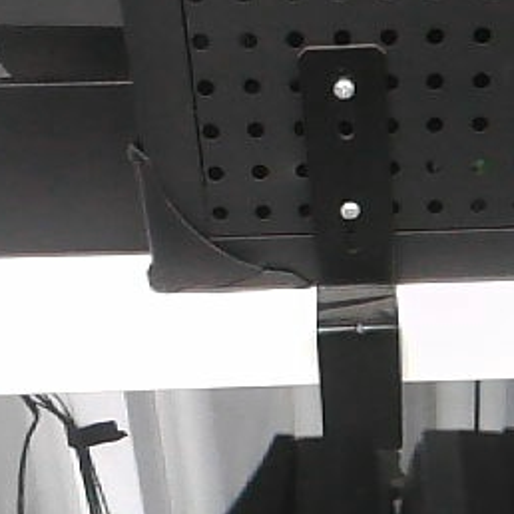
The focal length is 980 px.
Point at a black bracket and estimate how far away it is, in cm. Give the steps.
Location: (343, 78)
Endpoints: (317, 250), (393, 246)
Apparent size = √((393 - 317)² + (250 - 246)²) = 76 px
Physical size ≈ 2.8 cm
Distance from the camera = focal length · physical size / apparent size = 980 · 2.8 / 76 = 36.1 cm
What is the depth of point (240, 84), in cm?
34.0
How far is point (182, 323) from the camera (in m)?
0.368
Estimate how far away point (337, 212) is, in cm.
35.8
